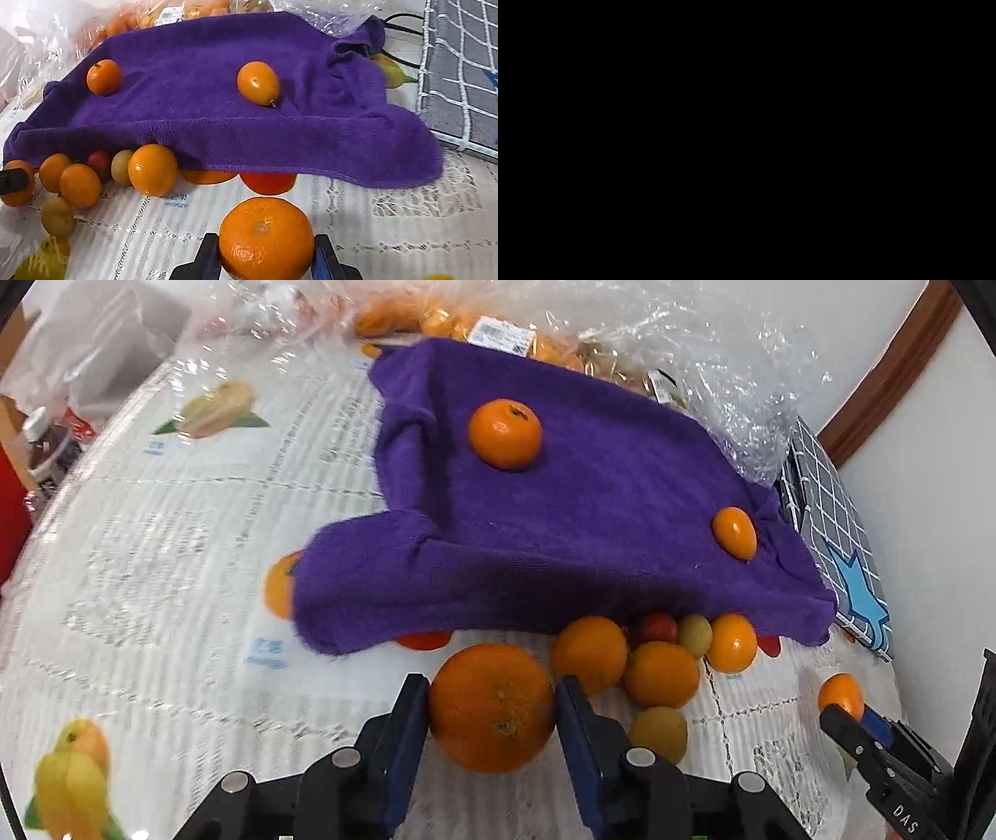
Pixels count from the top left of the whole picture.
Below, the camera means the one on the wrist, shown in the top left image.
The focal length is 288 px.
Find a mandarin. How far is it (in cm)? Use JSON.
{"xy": [266, 245], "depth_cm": 9.8}
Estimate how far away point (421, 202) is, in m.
0.15
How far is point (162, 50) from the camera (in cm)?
32.7
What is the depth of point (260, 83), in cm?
21.2
